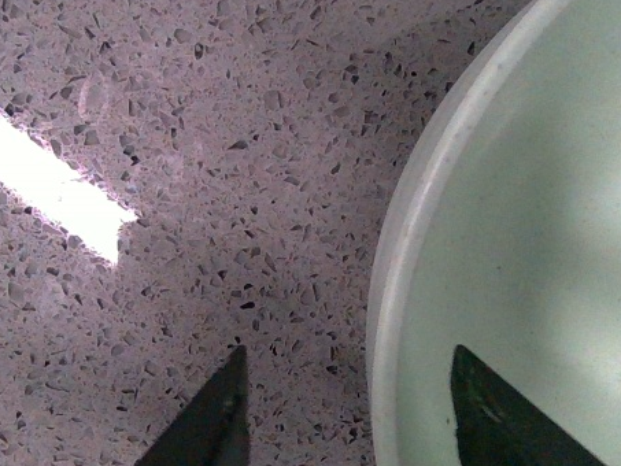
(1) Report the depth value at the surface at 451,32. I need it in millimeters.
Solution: 114 millimeters
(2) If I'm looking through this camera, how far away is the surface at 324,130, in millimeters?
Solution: 114 millimeters
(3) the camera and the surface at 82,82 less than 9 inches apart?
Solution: Yes
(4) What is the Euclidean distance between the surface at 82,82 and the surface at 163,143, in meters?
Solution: 0.019 meters
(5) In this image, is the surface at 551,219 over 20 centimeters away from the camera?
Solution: No
